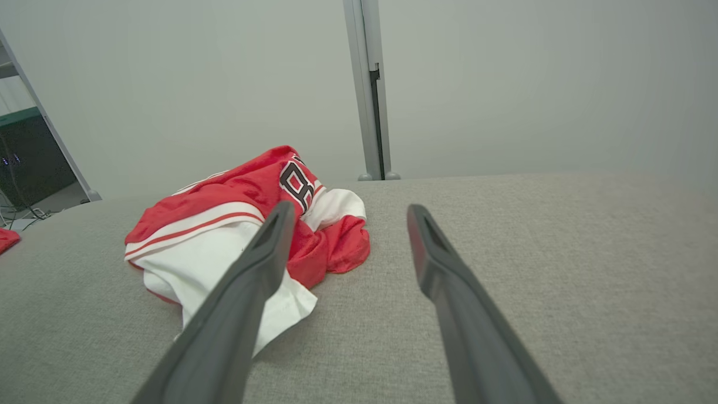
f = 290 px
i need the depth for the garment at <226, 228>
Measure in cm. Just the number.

21.0

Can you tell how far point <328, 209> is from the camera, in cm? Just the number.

29.2

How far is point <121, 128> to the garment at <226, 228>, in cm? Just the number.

87.9

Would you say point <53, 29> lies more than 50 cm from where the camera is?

Yes

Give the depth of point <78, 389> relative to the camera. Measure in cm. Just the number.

19.6

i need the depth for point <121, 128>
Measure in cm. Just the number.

80.8

